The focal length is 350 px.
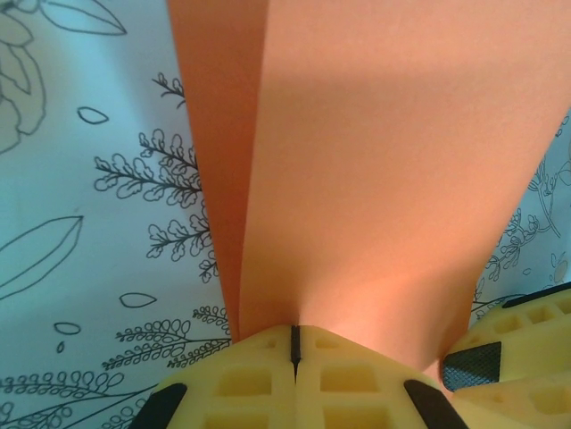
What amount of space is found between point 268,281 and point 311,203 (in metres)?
0.022

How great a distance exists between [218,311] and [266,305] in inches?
0.48

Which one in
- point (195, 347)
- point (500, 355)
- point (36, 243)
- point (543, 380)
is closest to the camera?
point (36, 243)

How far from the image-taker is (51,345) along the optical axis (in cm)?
6.6

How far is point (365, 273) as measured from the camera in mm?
100

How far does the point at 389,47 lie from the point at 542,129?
0.089 meters

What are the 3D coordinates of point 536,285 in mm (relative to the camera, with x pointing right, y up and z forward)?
(119, -34, 165)

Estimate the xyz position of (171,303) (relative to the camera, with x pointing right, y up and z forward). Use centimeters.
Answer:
(-2.6, -1.9, 7.6)

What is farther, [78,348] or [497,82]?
[497,82]

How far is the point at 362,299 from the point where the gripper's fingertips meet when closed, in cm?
2.4

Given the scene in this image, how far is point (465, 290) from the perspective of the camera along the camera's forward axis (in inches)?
5.19

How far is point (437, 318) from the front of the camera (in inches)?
4.99

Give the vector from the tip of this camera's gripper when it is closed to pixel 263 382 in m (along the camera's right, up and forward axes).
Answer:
(-0.007, 0.000, -0.023)

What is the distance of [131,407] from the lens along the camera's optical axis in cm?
7.7

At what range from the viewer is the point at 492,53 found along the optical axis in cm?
10.8

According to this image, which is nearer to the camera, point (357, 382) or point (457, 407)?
point (357, 382)

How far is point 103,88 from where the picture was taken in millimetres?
61

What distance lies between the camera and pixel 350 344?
7.9 centimetres

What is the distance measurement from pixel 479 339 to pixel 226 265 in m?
0.109

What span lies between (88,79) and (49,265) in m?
0.034

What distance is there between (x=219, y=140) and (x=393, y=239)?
0.059 meters

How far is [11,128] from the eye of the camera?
56 millimetres

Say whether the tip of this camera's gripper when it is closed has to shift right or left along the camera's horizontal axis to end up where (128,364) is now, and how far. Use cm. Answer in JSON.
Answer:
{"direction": "left", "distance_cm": 3.6}

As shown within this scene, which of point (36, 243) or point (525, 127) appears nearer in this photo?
point (36, 243)

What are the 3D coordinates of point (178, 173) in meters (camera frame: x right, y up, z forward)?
(-0.022, 0.008, 0.071)

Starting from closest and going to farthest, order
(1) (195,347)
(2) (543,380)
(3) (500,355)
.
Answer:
1. (1) (195,347)
2. (2) (543,380)
3. (3) (500,355)

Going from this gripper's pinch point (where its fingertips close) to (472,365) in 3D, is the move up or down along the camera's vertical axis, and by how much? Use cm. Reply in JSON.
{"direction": "down", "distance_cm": 2.3}
